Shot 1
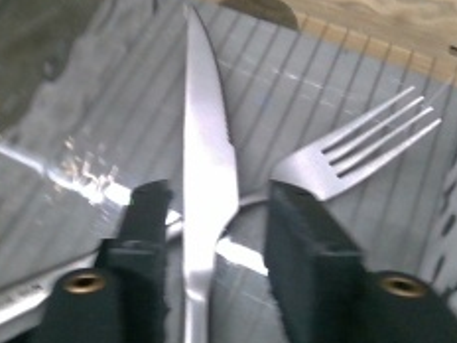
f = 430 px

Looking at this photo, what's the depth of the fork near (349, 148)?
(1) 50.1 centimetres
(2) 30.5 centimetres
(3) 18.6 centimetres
(3)
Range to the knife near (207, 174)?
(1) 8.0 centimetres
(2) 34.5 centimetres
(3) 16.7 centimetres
(3)
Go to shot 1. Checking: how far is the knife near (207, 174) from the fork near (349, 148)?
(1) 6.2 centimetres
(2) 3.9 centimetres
(1)
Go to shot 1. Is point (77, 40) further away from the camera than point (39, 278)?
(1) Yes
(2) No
(1)
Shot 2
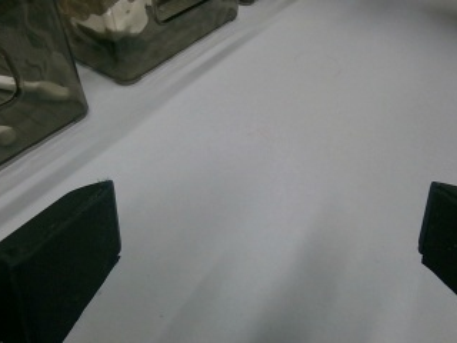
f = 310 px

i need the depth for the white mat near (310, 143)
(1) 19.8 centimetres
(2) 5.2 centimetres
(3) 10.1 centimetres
(1)
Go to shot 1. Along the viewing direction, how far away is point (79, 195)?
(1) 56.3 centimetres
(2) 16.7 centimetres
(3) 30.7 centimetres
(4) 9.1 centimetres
(2)
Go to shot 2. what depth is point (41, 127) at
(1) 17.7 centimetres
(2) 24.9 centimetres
(1)
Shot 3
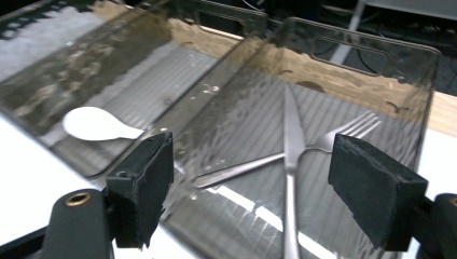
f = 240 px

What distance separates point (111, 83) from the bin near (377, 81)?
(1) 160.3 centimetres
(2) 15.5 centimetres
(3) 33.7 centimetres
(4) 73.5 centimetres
(3)
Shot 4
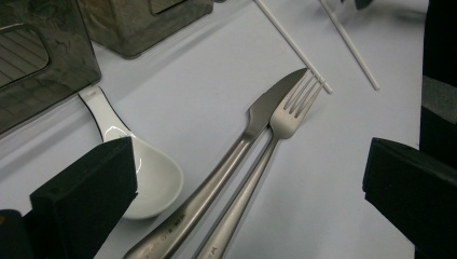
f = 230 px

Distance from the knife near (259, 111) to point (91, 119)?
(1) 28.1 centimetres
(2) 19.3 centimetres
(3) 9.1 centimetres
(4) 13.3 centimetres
(4)
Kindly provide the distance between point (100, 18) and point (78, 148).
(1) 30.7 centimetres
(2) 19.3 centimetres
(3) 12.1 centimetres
(3)
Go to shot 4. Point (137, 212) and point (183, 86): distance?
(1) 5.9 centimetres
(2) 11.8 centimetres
(2)
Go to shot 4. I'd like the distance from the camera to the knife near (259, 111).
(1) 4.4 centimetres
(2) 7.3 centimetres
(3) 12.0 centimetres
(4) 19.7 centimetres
(4)
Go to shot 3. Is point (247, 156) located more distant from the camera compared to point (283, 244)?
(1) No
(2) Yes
(2)
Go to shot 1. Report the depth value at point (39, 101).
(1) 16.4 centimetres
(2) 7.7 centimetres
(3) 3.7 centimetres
(1)
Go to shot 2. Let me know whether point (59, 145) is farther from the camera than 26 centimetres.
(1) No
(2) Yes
(1)
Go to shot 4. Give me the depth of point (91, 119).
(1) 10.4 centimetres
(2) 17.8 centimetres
(2)
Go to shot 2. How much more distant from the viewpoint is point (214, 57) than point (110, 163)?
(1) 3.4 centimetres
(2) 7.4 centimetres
(2)
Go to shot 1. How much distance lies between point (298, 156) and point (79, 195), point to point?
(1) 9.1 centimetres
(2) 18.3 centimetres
(1)
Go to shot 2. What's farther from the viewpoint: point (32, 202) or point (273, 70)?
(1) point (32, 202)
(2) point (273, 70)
(2)
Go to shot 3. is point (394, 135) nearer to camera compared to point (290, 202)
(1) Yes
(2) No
(2)
